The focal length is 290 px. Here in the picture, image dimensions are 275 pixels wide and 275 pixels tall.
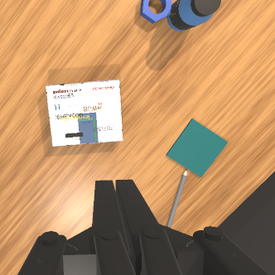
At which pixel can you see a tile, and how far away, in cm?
[196,147], 47.7 cm

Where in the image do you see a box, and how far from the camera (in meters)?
(84, 112), 0.406 meters

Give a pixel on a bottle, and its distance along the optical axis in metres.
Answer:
(194, 8), 0.343 metres

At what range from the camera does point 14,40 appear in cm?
39.5

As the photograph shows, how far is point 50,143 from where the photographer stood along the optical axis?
17.29 inches

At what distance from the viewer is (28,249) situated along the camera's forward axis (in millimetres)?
475

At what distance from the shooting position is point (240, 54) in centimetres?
45.8

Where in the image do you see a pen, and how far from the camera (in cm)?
(177, 199), 48.9 cm

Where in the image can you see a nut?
[164, 1]

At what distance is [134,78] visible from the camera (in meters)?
0.439

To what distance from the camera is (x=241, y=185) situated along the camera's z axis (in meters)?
0.510

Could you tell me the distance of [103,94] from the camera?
405 millimetres

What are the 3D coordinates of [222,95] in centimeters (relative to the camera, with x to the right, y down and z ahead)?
(12.7, -6.4, 46.8)

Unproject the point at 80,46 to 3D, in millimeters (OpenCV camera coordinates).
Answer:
(-84, -133, 414)

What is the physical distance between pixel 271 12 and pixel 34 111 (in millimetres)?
376

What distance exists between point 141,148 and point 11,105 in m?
0.214

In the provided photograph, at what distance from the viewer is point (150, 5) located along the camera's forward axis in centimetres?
41.9
